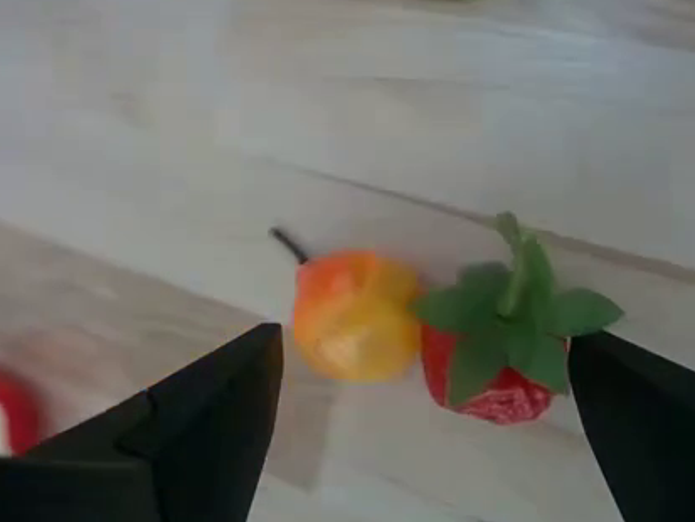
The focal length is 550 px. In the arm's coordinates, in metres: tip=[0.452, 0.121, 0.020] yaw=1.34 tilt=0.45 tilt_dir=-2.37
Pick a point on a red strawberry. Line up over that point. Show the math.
Red strawberry: pixel (498, 361)
Going straight down, the gripper lands at: (446, 329)
Gap right in the picture ~ 0.012 m
Gap up in the picture ~ -0.006 m
Picture right, in the arm's axes = (cos(yaw), sin(yaw)) = (cos(1.34), sin(1.34)) = (0.229, 0.973)
Picture up, in the arm's axes = (-sin(yaw), cos(yaw)) = (-0.973, 0.229)
Move = gap right * picture right + gap up * picture up = 0.012 * (0.229, 0.973) + (-0.006) * (-0.973, 0.229) = (0.009, 0.010) m
Target = tip + move = (0.452, 0.121) + (0.009, 0.010) = (0.461, 0.131) m
Distance to move = sqrt(0.009**2 + 0.010**2) = 0.013 m
Lined up before moving (within 0.02 m)? 0.013 < 0.02, so yes
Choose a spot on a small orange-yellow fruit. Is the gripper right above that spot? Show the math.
Small orange-yellow fruit: pixel (355, 314)
Going straight down, the gripper lands at: (446, 329)
Gap right in the picture ~ -0.020 m
Gap up in the picture ~ 0.002 m
Picture right, in the arm's axes = (cos(yaw), sin(yaw)) = (cos(1.34), sin(1.34)) = (0.229, 0.973)
Picture up, in the arm's axes = (-sin(yaw), cos(yaw)) = (-0.973, 0.229)
Move = gap right * picture right + gap up * picture up = -0.020 * (0.229, 0.973) + 0.002 * (-0.973, 0.229) = (-0.007, -0.019) m
Target = tip + move = (0.452, 0.121) + (-0.007, -0.019) = (0.445, 0.102) m
Distance to move = sqrt((-0.007)**2 + (-0.019)**2) = 0.02025 m
Lined up (within 0.02 m)? 0.02025 >= 0.02, so no
